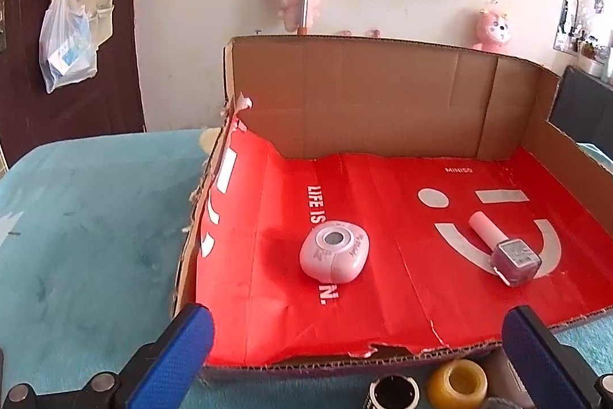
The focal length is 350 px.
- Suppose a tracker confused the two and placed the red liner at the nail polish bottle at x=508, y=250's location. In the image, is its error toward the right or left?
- right
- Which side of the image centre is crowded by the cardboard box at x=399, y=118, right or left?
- right
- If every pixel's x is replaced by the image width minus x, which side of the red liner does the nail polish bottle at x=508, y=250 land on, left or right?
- left
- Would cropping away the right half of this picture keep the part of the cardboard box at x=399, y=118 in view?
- no
